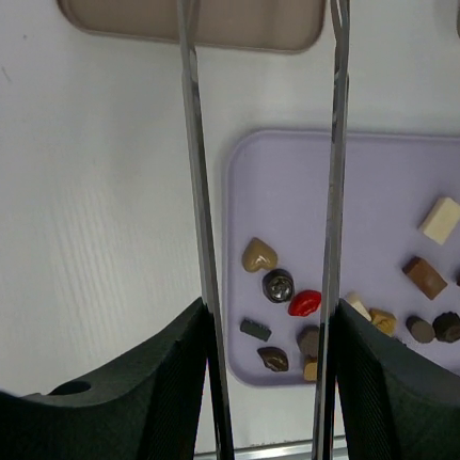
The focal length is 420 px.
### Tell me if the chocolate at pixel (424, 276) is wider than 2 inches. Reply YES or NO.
NO

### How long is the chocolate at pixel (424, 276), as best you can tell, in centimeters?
4 centimeters

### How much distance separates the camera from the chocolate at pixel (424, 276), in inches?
14 inches

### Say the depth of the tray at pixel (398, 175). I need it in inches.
14 inches

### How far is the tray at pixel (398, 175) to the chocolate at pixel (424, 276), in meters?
0.09 meters

